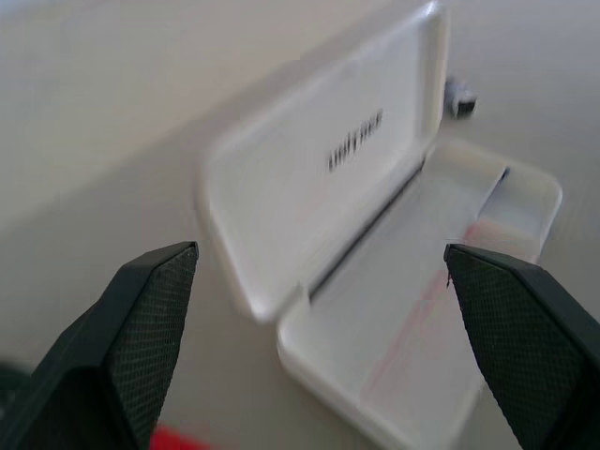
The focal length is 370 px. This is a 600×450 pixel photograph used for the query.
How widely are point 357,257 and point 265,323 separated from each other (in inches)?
2.41

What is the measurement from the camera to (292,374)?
0.536ft

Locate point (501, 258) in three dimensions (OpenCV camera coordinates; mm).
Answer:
(47, 7, 85)

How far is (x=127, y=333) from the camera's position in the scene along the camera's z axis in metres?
0.061

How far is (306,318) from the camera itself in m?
0.179

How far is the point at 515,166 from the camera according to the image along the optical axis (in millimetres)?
248

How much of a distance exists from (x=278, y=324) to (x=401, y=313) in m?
0.060

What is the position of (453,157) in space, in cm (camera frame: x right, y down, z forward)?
(10.6, -4.8, 25.4)

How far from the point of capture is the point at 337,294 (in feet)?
0.616

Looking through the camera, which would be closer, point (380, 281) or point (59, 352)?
point (59, 352)

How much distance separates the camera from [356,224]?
0.698ft

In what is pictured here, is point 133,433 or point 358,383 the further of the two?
point 358,383

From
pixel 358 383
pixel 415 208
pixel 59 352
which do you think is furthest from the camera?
pixel 415 208

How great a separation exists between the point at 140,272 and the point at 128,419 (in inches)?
1.04

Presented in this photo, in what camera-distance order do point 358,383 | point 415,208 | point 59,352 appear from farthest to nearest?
point 415,208 → point 358,383 → point 59,352

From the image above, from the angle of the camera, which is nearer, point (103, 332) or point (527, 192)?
point (103, 332)

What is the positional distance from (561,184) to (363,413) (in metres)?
0.199

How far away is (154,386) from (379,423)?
0.346 feet

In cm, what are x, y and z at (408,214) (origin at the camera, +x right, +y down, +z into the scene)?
(6.5, -0.7, 22.2)

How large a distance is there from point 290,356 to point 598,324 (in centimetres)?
12.3

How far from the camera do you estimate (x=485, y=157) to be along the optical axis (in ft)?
0.832

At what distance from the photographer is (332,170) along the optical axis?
0.646 feet

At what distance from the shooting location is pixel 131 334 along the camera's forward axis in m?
0.062
